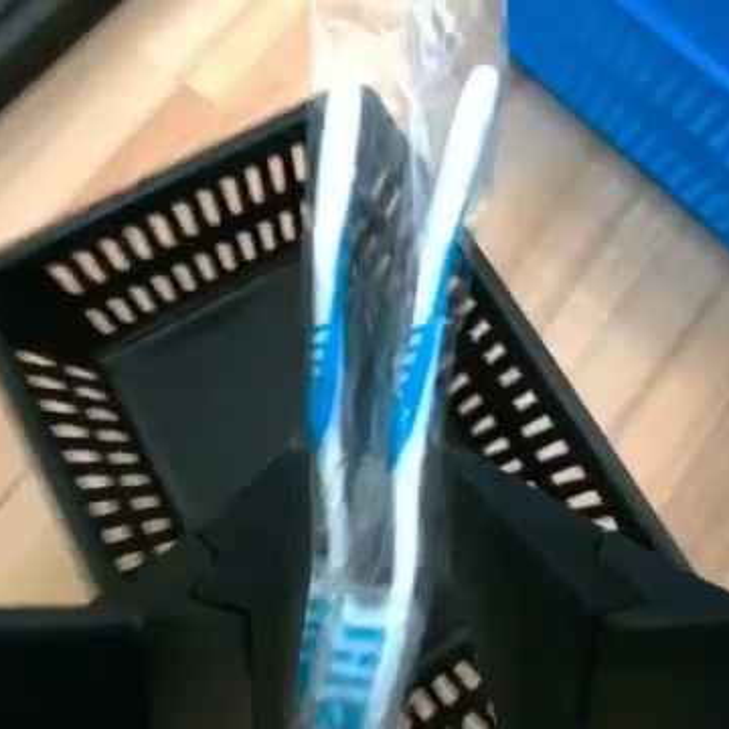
In the gripper's forward direction, the gap from the tips to the black basket at (138, 314) measures 93 mm.
Along the tool axis, the toothbrush at (377, 626) sits beyond the tool tip by 22 mm.
The off-center distance of the black basket at (138, 314) from the gripper centerline is 65 mm to the left.
In the gripper's camera frame, the direction toward the toothbrush at (377, 626) is down.
